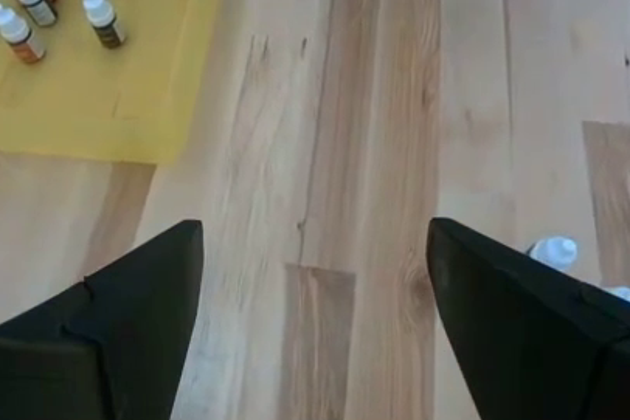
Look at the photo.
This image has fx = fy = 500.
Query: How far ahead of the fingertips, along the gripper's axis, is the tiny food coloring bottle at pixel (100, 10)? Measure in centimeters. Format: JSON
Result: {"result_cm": 25}
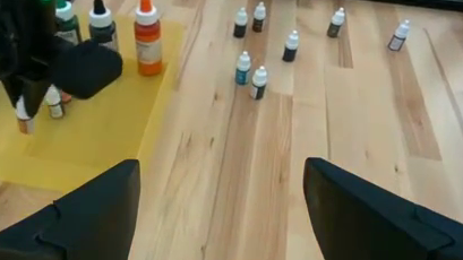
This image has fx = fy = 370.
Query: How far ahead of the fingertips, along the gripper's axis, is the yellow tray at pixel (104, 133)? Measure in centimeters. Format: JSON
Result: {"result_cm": 32}
